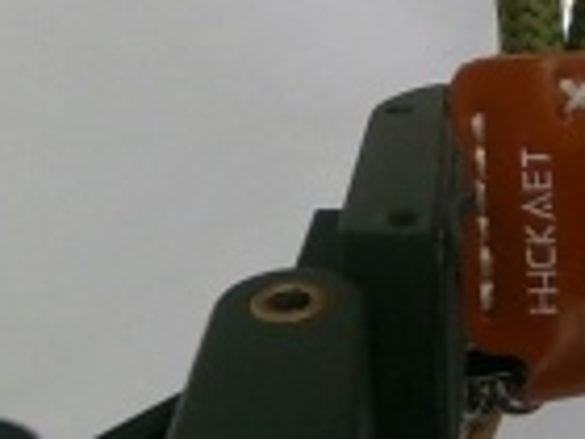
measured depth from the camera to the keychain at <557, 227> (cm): 9.2
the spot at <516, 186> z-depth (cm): 9.2
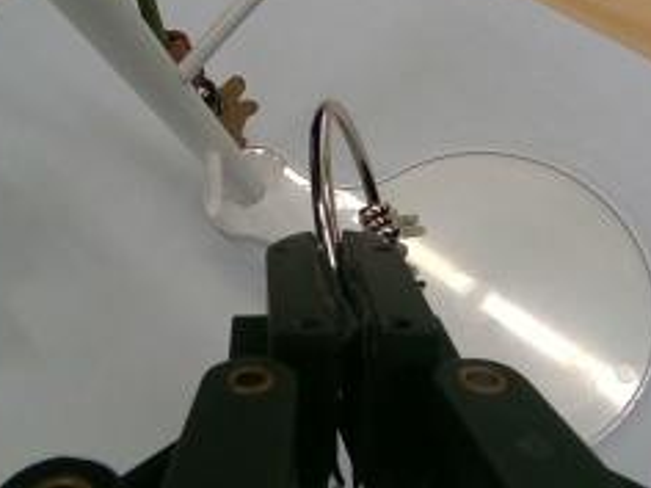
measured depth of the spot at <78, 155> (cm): 40.2
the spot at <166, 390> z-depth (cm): 34.9
